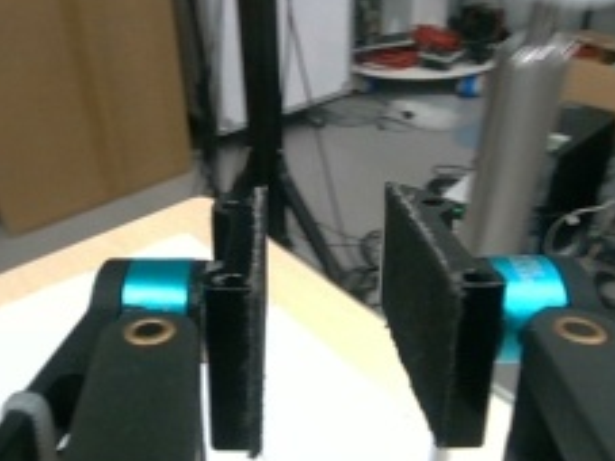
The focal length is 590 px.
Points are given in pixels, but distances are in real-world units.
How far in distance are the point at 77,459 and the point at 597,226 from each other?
189.5 centimetres

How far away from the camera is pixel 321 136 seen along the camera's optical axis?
2671 mm

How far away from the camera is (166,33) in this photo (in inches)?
81.10

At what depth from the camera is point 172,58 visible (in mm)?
2118

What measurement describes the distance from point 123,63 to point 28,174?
503mm

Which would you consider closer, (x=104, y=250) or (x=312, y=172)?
(x=104, y=250)

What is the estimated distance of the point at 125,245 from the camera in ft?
2.570

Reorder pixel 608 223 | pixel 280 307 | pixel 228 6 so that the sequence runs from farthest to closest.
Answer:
pixel 228 6, pixel 608 223, pixel 280 307

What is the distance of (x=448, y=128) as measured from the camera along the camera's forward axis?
8.840 feet

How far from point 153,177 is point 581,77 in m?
1.810

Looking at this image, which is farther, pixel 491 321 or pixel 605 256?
pixel 605 256

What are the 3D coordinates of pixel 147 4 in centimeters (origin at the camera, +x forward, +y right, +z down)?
(196.7, -55.1, -77.9)

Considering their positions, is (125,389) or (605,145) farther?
(605,145)

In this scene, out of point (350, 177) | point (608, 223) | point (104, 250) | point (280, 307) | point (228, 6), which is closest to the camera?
point (280, 307)

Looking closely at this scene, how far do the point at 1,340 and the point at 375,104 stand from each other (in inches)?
100.15

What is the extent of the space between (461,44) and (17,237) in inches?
90.26

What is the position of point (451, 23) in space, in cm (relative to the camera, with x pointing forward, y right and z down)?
(338.4, 81.3, -118.5)

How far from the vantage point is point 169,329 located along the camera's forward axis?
2.63 inches

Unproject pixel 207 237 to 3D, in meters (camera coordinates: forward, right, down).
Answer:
(0.802, -0.139, 0.009)

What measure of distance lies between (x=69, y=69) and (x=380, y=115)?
4.883 ft

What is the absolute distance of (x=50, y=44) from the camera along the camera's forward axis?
71.19 inches

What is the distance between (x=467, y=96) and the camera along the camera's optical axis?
118.42 inches

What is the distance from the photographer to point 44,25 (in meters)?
1.777
